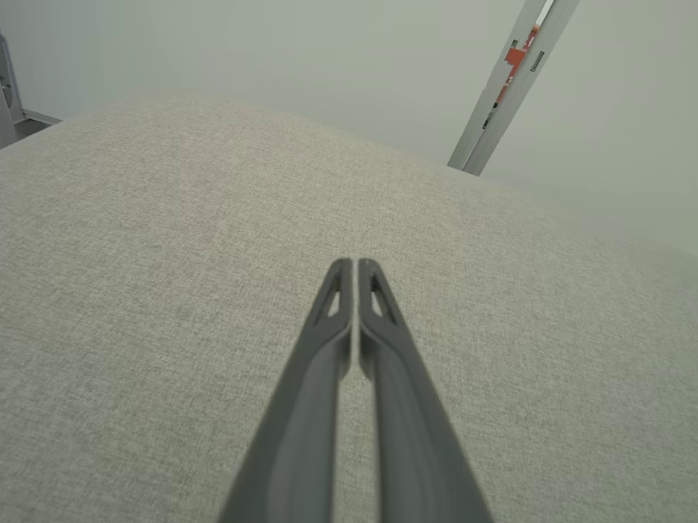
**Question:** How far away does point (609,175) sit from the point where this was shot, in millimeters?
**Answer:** Around 743mm

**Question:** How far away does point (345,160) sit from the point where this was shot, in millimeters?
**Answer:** Around 368mm

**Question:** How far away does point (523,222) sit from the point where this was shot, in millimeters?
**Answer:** Around 373mm

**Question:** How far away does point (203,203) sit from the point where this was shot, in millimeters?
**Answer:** Around 259mm

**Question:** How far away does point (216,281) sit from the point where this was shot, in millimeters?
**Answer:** Around 211mm

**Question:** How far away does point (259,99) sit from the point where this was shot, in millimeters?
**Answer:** Around 725mm

